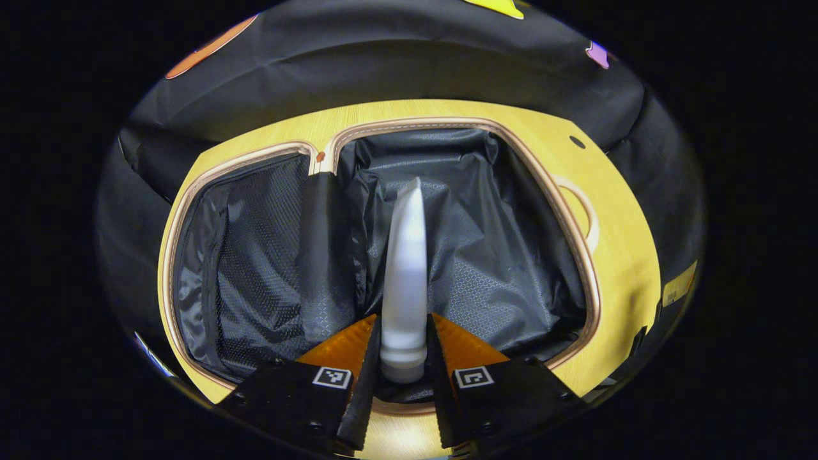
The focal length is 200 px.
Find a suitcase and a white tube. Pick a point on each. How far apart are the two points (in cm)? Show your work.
Suitcase: pixel (575, 256), depth ≈ 14.0 cm
White tube: pixel (406, 268), depth ≈ 14.0 cm
Offset across the image ≈ 15.4 cm
Depth offset = 14.0 − 14.0 = 0.0 cm
Straight-line distance = √(offset across the image² + depth offset²) = √(15.4² + 0.0²) = 15.4 cm
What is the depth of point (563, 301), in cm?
15.3
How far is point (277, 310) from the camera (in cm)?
14.1
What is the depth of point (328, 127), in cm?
30.8
